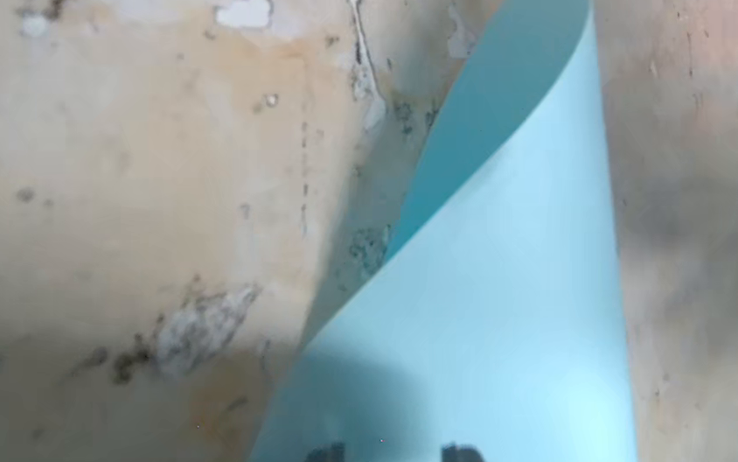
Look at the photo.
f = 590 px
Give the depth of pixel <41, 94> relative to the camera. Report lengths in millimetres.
72
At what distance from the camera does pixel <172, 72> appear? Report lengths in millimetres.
82
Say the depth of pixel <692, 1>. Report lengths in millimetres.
253
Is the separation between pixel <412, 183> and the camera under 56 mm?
No.
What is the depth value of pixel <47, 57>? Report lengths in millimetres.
72
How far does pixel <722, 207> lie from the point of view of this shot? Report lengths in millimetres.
282
